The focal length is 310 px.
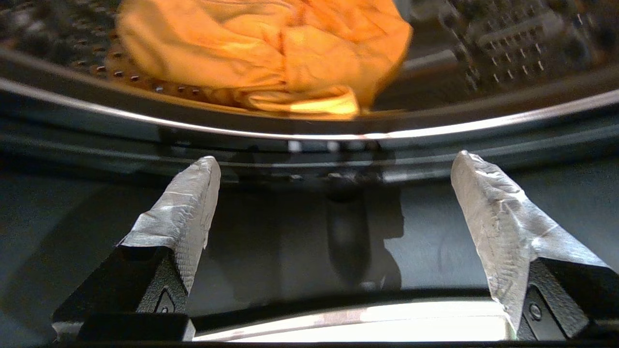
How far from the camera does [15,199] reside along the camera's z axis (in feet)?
0.595

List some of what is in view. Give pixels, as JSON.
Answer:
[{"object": "orange laundry", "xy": [261, 53]}]
